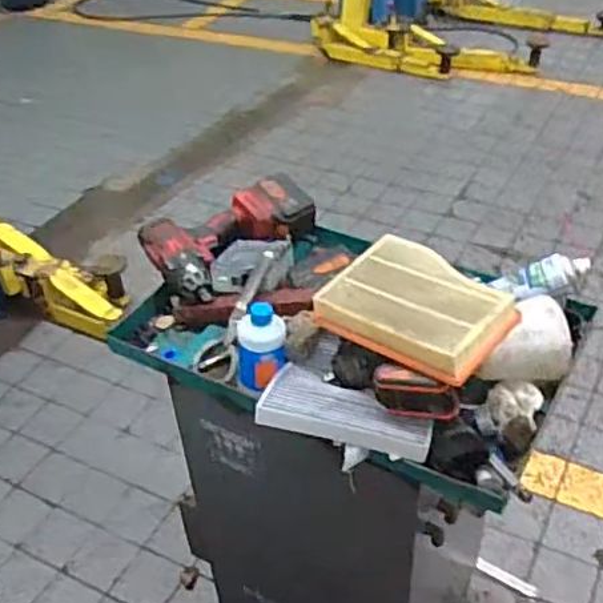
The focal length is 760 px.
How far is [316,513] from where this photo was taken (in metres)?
1.441

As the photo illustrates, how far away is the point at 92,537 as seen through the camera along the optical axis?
199.2 cm

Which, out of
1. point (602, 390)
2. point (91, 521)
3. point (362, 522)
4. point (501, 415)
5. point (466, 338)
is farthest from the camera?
point (602, 390)

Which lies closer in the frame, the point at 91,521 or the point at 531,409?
the point at 531,409

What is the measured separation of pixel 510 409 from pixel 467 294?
18.5cm

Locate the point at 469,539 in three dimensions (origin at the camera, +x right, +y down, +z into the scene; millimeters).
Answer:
(380, 540, 1693)

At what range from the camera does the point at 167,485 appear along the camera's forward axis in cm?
216.7

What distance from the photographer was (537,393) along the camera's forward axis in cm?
109.0

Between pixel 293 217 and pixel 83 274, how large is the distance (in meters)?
1.562

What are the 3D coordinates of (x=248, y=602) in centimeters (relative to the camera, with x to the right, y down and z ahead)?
(-11.1, 62.7, 155.0)

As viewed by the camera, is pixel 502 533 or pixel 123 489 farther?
pixel 123 489

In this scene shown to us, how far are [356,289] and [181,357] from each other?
338mm

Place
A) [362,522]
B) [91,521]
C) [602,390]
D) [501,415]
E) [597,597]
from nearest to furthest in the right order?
[501,415] → [362,522] → [597,597] → [91,521] → [602,390]

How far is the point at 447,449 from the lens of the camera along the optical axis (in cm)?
98.7

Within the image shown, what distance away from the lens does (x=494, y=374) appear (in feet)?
3.612

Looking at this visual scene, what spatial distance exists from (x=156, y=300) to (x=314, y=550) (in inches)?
22.52

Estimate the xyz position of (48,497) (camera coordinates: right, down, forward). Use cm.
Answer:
(-72.5, 56.1, 215.2)

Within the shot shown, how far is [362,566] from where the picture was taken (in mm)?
1413

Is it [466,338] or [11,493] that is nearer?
[466,338]

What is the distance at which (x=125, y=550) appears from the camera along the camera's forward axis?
6.331 feet

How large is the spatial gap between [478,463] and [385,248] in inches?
13.36

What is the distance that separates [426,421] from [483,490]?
115mm

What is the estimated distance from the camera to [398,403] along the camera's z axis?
101.3 cm
